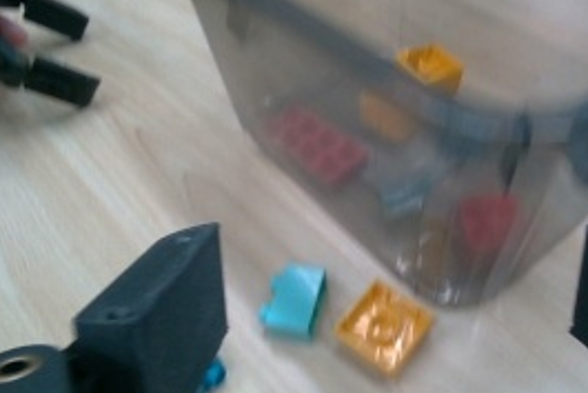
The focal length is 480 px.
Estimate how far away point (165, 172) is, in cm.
28.8
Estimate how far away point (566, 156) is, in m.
0.123
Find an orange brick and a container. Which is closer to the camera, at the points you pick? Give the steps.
Orange brick: pixel (387, 327), depth ~ 21.0 cm
Container: pixel (511, 132), depth ~ 11.1 cm
Depths: 11.1 < 21.0
Closer to the camera: container
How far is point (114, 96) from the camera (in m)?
0.337
